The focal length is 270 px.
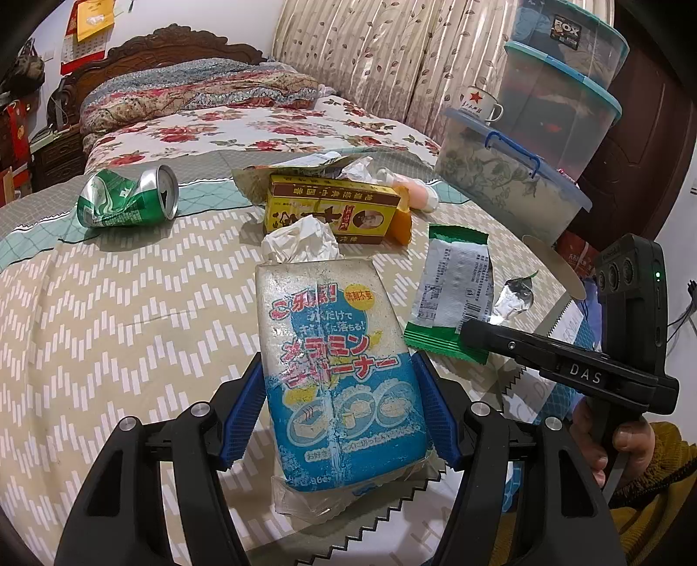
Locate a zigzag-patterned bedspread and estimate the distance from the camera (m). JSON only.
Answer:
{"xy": [131, 314], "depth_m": 0.142}

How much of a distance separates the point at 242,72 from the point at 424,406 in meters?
2.07

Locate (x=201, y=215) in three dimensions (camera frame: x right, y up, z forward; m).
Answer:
(-0.143, 0.079, 0.238)

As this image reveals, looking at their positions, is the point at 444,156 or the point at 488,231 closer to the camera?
the point at 488,231

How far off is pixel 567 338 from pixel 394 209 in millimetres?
303

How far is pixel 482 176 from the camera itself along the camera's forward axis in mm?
583

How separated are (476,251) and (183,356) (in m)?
0.20

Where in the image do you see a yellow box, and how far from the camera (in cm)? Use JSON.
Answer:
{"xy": [331, 209], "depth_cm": 22.7}

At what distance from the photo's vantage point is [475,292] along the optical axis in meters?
0.17

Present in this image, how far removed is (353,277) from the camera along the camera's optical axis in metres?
0.12

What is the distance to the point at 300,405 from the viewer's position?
87 millimetres

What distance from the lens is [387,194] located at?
0.771 ft

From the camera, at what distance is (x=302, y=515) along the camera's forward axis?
0.09 metres

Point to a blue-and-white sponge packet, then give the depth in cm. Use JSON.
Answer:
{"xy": [336, 366], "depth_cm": 9.8}

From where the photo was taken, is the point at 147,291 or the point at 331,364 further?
the point at 147,291

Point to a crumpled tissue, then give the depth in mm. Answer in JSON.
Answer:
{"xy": [303, 240], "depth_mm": 172}

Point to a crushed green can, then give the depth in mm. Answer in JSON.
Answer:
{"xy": [126, 198], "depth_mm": 167}

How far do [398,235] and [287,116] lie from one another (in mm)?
1124

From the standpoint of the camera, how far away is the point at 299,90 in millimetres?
1160

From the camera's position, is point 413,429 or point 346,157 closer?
point 413,429

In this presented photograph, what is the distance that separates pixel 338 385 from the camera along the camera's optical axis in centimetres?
9.4

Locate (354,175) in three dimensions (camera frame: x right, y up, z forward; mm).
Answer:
(14, 129, 272)
